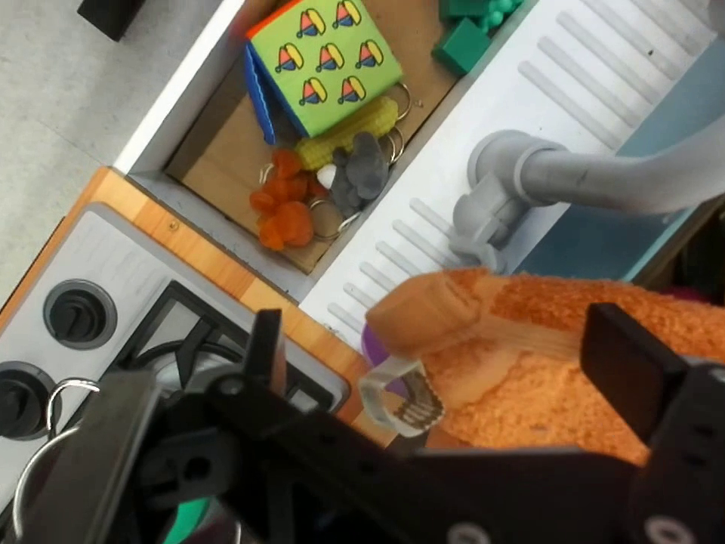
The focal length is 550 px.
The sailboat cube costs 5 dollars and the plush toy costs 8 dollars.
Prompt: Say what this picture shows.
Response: It is a close view past a dark gripper of a toy-like kitchen setup with a stove, a faucet and a compartment of small toys.

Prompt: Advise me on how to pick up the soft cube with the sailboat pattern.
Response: Grip it gently by two opposite sides, since it looks soft and could squash under a hard squeeze.

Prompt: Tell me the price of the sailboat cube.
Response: The sailboat cube costs 5 dollars.

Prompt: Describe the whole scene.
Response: A stove top with black knobs sits at the lower left beside a strip of wood, and a grey faucet stands on a white ridged surface by a blue basin. Between them and the grey floor is an open compartment holding a patterned cube and small plush toys on rings. Dark gripper parts and a fuzzy orange item fill much of the foreground.

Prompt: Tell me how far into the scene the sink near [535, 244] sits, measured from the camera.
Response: 31.2 centimetres

